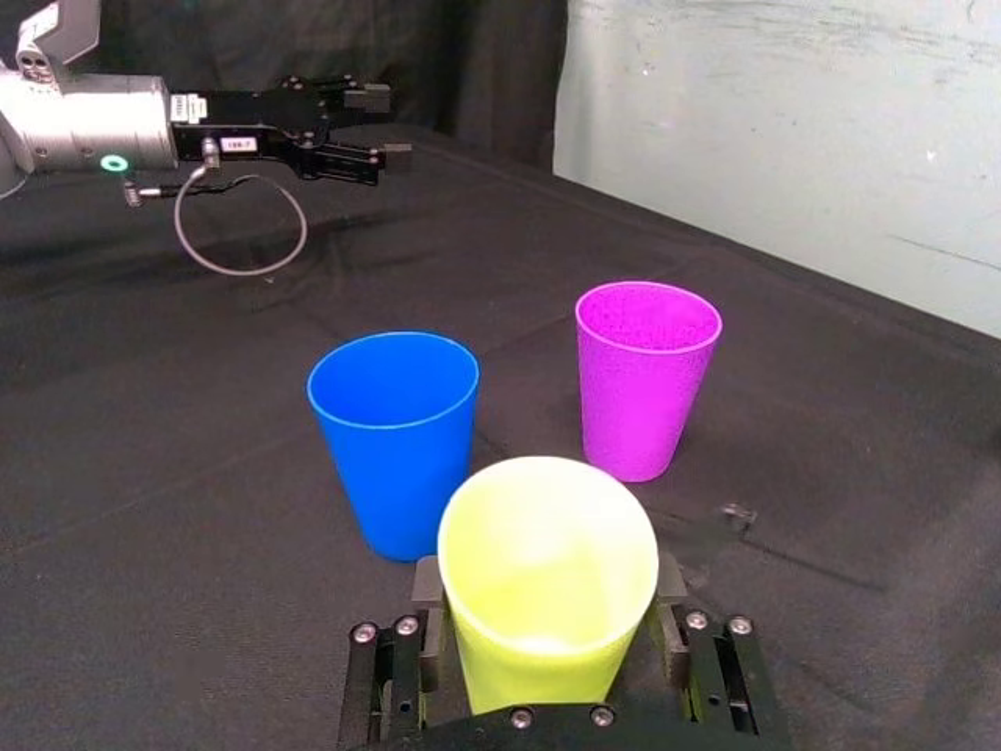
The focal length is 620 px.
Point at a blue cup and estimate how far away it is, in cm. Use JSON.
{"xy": [391, 395], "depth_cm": 26.9}
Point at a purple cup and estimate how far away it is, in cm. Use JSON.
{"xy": [648, 335], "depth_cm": 31.2}
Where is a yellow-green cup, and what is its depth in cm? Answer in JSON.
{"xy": [548, 543], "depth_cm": 18.4}
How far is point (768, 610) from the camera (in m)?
0.24
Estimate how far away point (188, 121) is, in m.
0.38
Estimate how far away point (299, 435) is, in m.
0.33
